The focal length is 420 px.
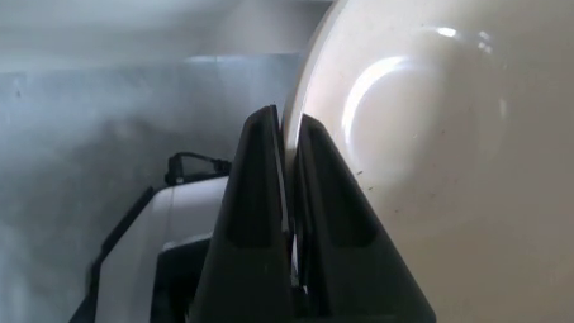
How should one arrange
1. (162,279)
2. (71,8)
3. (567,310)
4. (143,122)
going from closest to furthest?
(567,310)
(71,8)
(162,279)
(143,122)

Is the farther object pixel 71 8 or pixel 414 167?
pixel 71 8

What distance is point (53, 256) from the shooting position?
2.519 feet

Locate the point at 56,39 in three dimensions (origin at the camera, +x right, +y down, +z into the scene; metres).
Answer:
(-0.287, -0.151, 0.481)

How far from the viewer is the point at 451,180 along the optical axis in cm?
17.4

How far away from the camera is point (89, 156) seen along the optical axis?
0.791 m

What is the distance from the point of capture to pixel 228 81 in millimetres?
926

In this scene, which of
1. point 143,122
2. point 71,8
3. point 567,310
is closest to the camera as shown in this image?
point 567,310

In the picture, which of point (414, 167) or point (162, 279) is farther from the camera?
point (162, 279)

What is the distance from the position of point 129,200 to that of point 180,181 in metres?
0.225

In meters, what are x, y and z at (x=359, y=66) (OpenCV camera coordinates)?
(0.026, -0.035, 0.152)

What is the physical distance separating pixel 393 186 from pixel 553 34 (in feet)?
0.259

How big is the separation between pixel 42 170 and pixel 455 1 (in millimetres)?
802

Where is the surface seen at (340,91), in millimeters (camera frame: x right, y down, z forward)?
(19, -26, 152)

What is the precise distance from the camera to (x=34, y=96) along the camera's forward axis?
73.5 cm

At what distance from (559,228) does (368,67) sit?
9.4cm

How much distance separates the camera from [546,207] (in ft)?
0.544

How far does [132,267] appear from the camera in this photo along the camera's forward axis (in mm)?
621

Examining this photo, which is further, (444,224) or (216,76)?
(216,76)

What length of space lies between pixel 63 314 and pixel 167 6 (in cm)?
65.4

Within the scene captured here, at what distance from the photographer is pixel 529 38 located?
15.6 centimetres

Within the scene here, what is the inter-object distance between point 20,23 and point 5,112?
0.392 meters

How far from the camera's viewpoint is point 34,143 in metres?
0.740
